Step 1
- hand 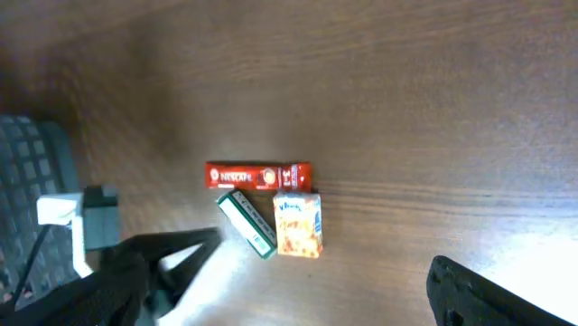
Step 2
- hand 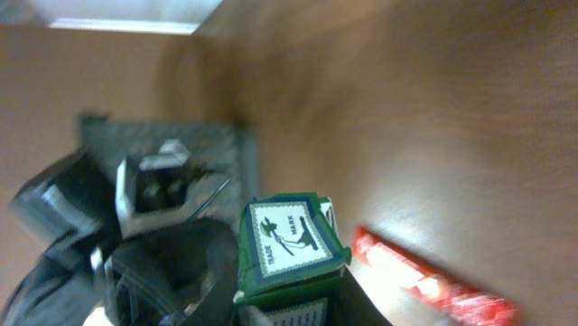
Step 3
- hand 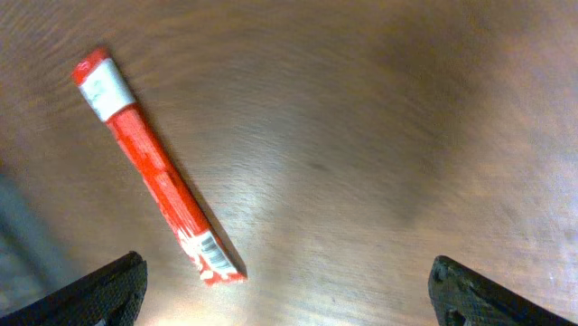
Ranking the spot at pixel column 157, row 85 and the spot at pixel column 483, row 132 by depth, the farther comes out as the spot at pixel column 157, row 85.
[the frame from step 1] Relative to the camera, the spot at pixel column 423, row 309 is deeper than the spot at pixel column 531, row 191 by 6.2 cm.
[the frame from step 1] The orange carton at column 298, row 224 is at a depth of 34.3 cm.
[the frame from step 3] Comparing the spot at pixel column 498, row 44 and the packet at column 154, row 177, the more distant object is the packet at column 154, row 177.
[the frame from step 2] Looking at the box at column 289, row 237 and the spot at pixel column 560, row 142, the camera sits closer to the box at column 289, row 237.
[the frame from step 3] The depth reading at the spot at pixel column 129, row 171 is 19.9 cm.
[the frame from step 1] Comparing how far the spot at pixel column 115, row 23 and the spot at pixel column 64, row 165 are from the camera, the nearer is the spot at pixel column 115, row 23.
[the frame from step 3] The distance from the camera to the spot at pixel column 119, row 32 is 14.5 cm.
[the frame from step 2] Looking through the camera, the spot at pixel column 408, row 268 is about 27.0 cm away.
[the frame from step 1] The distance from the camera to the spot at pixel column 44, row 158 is 48.4 cm.
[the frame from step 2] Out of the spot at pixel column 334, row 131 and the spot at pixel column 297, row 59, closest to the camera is the spot at pixel column 334, row 131.
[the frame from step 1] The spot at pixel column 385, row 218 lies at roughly 32.8 cm from the camera.
